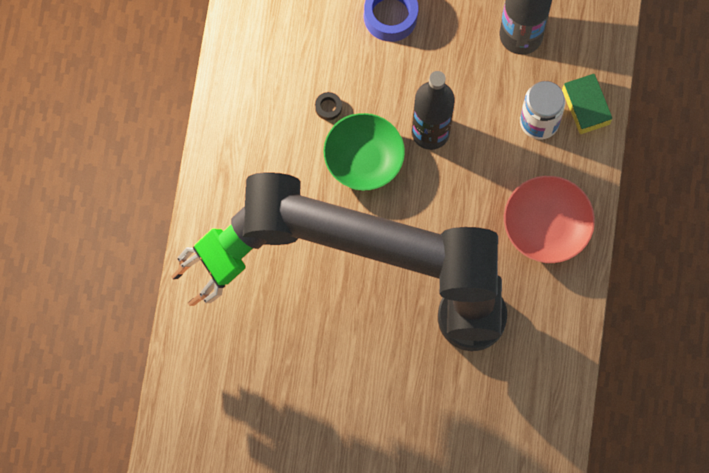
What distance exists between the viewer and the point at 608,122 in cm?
431.0

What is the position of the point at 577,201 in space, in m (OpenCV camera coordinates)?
(0.432, -0.068, 4.265)

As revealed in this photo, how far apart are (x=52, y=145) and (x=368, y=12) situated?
1.20m

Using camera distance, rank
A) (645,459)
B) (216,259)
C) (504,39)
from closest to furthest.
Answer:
(216,259), (504,39), (645,459)

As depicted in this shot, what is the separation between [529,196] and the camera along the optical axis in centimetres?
427.4

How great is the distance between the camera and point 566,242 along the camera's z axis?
167.63 inches

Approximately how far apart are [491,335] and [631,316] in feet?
3.63

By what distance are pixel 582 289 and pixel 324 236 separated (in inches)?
23.11

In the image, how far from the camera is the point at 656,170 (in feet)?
17.23

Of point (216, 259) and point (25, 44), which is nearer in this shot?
point (216, 259)

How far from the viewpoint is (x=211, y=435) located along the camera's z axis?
163.57 inches

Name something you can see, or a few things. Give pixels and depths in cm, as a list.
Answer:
- bowl (549,219): 427.3 cm

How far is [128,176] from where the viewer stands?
5239 millimetres

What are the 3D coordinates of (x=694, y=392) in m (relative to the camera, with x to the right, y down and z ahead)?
(0.787, 0.361, 5.104)

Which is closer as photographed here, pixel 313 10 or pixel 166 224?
pixel 313 10

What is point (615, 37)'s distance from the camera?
438.2cm

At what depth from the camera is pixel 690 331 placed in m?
5.14

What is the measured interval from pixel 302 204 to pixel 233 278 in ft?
0.71
